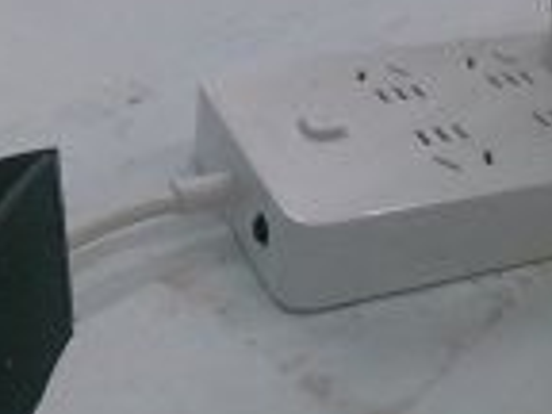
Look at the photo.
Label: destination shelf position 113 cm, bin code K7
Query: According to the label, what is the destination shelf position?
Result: 113 cm
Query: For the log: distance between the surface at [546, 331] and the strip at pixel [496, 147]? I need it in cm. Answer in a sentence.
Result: They're about 5.5 cm apart.
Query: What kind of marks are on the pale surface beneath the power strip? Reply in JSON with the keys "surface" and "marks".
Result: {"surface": "pale", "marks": "faint brownish smudges"}
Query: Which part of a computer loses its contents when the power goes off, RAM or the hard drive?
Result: RAM
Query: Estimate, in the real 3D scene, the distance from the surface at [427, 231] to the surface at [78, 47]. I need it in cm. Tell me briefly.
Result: Around 18.3 cm.
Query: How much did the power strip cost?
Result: The photo can't tell us what the power strip cost.
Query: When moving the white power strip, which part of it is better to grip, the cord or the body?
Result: The body
